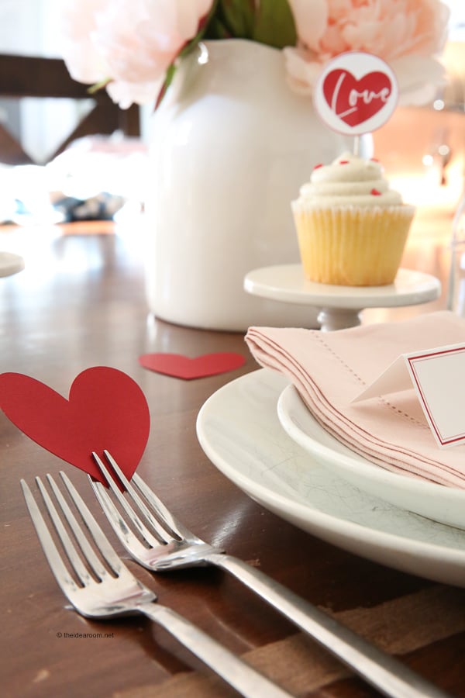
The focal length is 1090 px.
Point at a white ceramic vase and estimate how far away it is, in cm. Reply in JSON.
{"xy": [227, 185], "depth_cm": 64.3}
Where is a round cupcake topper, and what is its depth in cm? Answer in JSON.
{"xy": [356, 93], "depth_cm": 61.1}
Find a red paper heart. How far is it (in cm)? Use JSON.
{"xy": [191, 364], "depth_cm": 57.2}
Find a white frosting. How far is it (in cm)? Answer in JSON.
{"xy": [349, 184], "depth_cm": 61.5}
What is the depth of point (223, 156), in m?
0.642
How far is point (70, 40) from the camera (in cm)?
66.2
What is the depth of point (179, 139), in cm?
65.3
